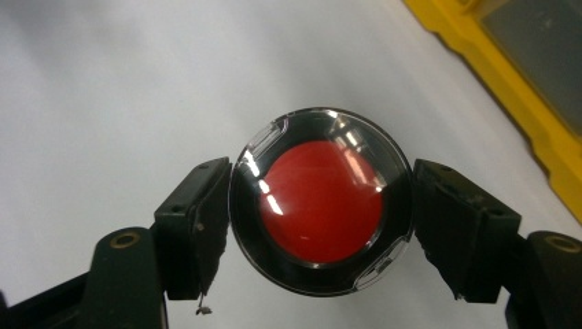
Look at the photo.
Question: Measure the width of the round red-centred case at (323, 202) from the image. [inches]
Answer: about 2.1 in

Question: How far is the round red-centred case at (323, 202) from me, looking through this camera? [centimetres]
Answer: about 8.5 cm

